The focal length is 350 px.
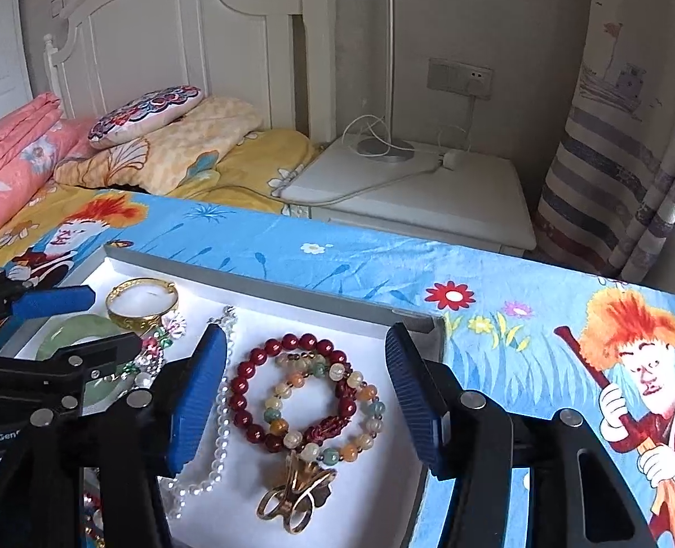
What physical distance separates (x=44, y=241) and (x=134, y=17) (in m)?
1.107

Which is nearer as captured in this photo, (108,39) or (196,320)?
(196,320)

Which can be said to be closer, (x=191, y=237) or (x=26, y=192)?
(x=191, y=237)

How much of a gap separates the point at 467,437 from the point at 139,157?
0.877m

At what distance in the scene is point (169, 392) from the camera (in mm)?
77

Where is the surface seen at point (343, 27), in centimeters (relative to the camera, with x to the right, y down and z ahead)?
(3.2, -67.8, 78.4)

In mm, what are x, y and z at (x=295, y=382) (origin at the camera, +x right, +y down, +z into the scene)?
(-24, 65, 200)

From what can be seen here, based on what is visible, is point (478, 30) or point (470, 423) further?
point (478, 30)

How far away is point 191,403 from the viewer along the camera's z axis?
7.9cm

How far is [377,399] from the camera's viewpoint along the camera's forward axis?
0.192 m

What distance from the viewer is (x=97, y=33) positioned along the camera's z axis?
0.913 m

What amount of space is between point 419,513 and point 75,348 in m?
0.175

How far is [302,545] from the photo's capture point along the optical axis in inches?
5.29

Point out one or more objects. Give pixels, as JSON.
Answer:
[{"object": "dark-red round-bead bracelet", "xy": [247, 371]}]

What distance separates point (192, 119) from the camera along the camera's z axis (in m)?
0.831

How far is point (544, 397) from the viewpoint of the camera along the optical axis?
0.196 metres

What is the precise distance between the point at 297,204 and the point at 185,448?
65.7 centimetres

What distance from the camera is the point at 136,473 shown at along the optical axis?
50 millimetres
